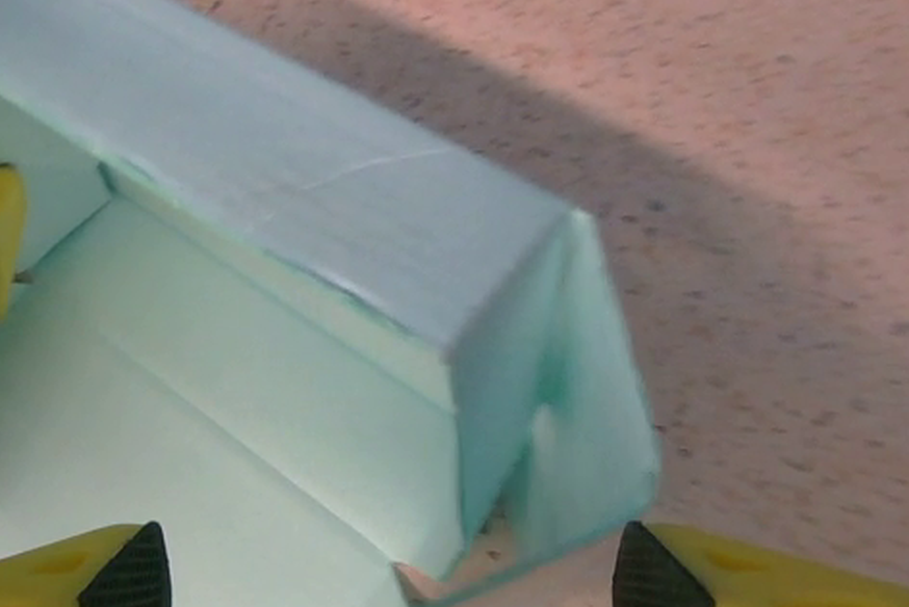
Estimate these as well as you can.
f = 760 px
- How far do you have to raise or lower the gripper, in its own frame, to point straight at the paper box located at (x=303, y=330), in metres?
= 0.038 down
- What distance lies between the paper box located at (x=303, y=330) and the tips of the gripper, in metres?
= 0.131
